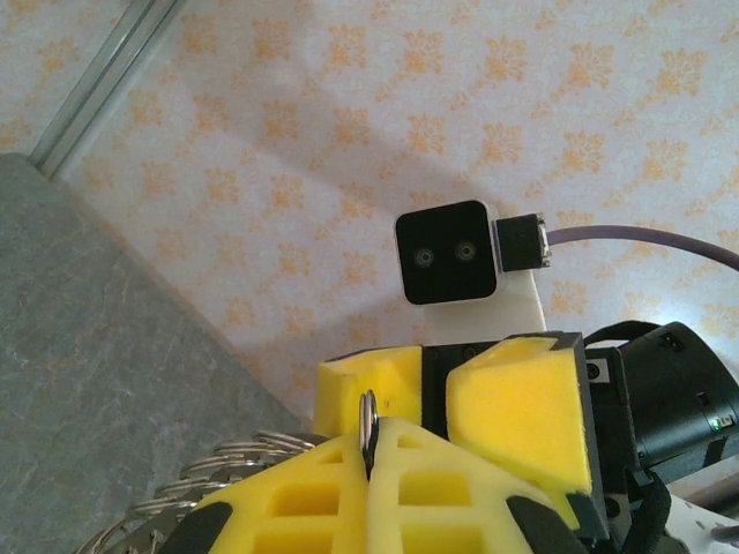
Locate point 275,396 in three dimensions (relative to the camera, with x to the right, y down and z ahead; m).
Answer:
(-0.142, 0.190, 0.727)

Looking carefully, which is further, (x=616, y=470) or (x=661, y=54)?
(x=661, y=54)

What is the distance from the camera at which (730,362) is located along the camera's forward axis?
595 mm

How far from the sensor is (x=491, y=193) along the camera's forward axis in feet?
1.886

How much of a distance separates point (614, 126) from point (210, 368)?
58.8cm

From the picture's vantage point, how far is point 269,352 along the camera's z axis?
703mm

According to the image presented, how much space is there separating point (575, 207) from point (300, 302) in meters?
0.392

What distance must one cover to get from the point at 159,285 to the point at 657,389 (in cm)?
66.4

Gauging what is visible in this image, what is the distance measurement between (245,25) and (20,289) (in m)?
0.396

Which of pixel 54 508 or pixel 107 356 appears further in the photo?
pixel 107 356

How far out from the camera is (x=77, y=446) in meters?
0.418

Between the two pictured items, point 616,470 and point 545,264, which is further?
point 545,264

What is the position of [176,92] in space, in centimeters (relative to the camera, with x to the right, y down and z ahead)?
(-24.7, -24.4, 59.4)

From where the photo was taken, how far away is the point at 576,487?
10.0 centimetres

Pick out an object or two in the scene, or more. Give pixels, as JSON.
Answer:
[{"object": "silvery ring", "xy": [370, 418]}]

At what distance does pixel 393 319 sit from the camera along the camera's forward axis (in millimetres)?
653

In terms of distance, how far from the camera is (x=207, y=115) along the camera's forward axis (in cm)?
59.8

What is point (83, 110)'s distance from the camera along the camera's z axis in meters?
0.596
